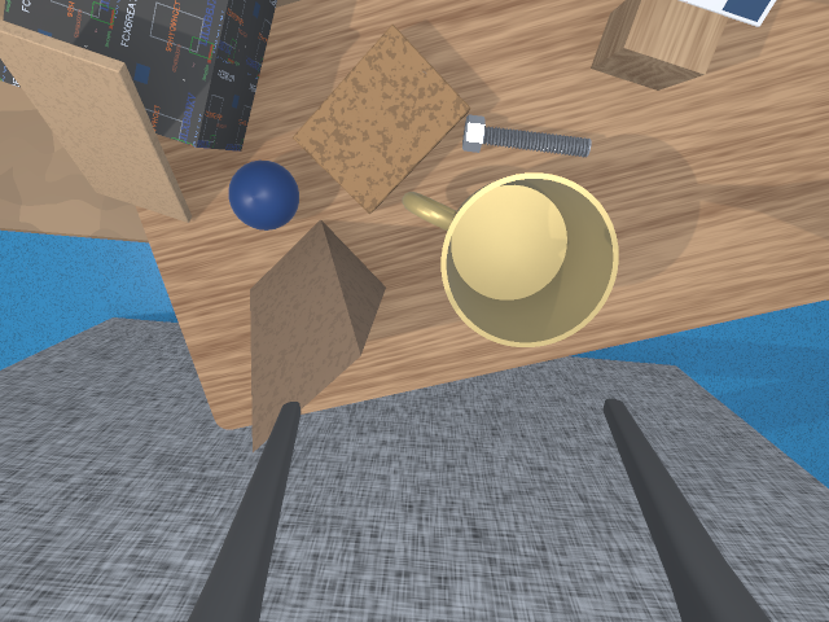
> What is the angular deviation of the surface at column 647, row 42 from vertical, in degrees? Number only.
90
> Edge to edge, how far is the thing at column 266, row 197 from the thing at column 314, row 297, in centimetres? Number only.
1.7
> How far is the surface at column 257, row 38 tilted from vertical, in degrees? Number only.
0
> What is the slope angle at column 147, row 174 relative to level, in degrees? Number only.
54
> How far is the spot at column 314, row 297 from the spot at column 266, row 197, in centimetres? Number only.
6.9
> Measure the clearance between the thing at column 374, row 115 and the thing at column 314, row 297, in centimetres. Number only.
2.9
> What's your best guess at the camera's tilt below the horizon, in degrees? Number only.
75
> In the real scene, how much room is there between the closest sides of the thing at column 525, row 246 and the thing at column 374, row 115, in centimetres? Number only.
1.2
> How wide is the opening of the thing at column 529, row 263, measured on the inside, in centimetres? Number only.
8.7
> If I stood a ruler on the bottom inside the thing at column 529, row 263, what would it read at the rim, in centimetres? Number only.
7.6
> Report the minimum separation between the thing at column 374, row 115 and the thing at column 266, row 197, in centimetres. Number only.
1.7
